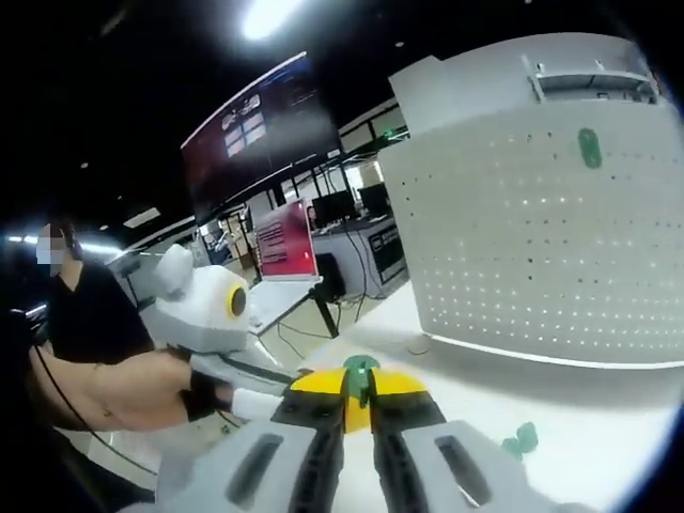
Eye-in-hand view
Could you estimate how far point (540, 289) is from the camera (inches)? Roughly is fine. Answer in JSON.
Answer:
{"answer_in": 9}
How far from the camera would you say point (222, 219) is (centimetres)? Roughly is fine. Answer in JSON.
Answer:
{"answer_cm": 422}
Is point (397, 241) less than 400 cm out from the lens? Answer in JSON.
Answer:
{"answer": true}
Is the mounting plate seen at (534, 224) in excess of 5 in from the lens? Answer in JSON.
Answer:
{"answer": true}
